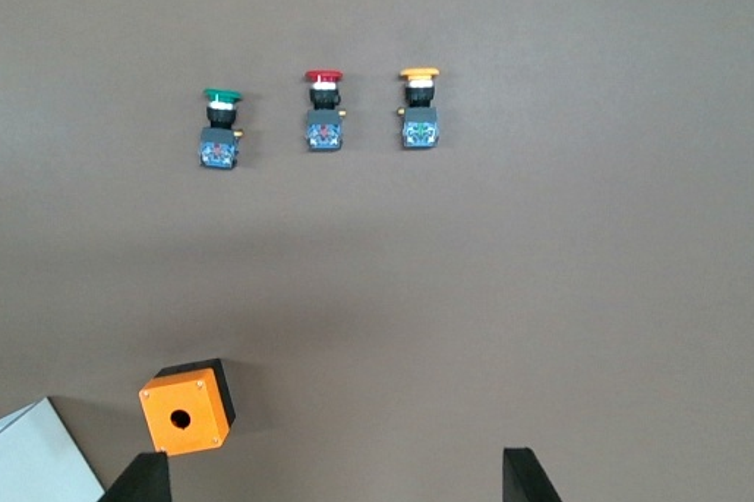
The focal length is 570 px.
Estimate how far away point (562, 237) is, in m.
0.615
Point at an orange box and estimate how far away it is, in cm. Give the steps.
Position in the image: (186, 401)
Endpoints: (177, 367), (198, 449)
Apparent size = √((198 − 177)² + (449 − 367)²) = 85 px
Real size ≈ 9.2 cm
Distance = focal length × real size / apparent size = 570 × 9.2 / 85 = 61.7 cm
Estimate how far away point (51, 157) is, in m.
0.603
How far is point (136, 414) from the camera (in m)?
0.660
